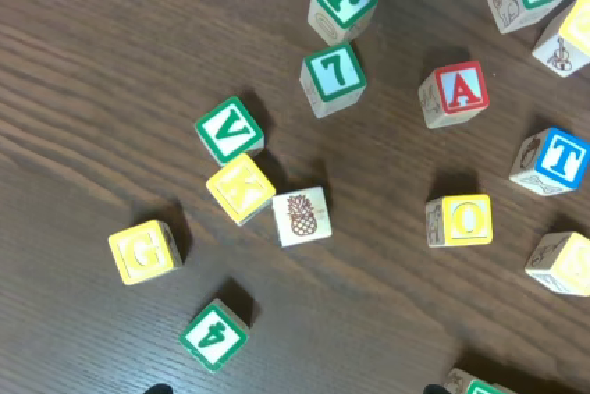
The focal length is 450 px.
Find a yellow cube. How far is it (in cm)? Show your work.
Pixel: (241, 188)
Edges: (224, 167), (258, 210)
Apparent span = √((258 - 224)² + (210 - 167)²) = 55 px
Physical span ≈ 3.3 cm
Distance from the camera = focal length · physical span / apparent span = 450 · 3.3 / 55 = 27.0 cm
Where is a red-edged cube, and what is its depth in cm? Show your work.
Pixel: (454, 98)
Edges: (420, 102), (485, 86)
Apparent span = √((485 - 420)² + (102 - 86)²) = 67 px
Physical span ≈ 3.9 cm
Distance from the camera = focal length · physical span / apparent span = 450 · 3.9 / 67 = 26.2 cm
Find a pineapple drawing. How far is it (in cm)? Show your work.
Pixel: (299, 206)
Edges: (298, 195), (306, 234)
Apparent span = √((306 - 298)² + (234 - 195)²) = 40 px
Physical span ≈ 2.3 cm
Distance from the camera = focal length · physical span / apparent span = 450 · 2.3 / 40 = 25.9 cm
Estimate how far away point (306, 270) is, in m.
0.294
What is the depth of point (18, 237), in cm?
28.3
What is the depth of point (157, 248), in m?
0.259
